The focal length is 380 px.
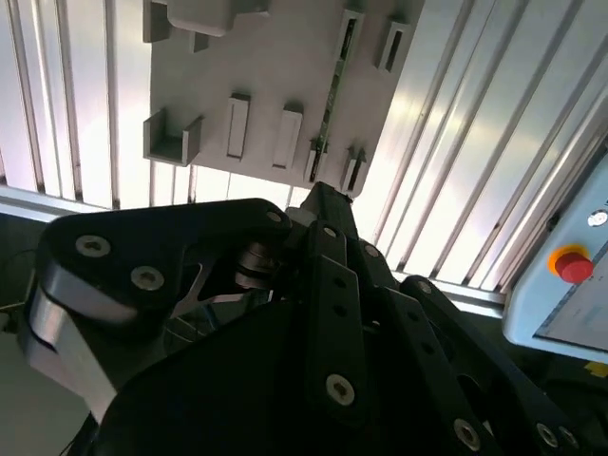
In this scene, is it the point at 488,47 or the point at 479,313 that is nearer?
the point at 488,47

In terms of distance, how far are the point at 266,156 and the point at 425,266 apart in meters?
0.216

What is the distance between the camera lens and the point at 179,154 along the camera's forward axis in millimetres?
329

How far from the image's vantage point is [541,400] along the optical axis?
90 mm

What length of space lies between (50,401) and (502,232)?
1.636 m

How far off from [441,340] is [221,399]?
0.070 meters

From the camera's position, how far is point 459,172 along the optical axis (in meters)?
0.361

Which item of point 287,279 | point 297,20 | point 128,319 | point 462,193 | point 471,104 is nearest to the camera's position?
point 128,319

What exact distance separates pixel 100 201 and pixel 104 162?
0.155 feet

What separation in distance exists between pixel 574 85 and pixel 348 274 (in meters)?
0.330

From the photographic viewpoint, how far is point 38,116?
13.86 inches

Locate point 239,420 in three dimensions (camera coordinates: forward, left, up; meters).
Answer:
(0.060, 0.010, -0.031)

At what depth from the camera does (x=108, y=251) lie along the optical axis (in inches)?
2.98

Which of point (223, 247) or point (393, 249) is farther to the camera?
point (393, 249)

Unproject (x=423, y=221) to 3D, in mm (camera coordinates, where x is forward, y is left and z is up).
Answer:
(393, -126, 3)

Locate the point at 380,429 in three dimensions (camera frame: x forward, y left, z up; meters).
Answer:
(0.069, -0.014, -0.038)

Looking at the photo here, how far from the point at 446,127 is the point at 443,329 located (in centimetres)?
27.2

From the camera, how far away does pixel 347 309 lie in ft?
0.287

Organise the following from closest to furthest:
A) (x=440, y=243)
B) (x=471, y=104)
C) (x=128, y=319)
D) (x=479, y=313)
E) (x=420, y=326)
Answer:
(x=128, y=319) → (x=420, y=326) → (x=471, y=104) → (x=440, y=243) → (x=479, y=313)

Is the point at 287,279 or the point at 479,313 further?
the point at 479,313

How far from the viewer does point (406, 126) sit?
13.38 inches

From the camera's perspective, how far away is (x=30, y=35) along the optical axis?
0.315 metres

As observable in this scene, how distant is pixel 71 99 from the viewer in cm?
34.3
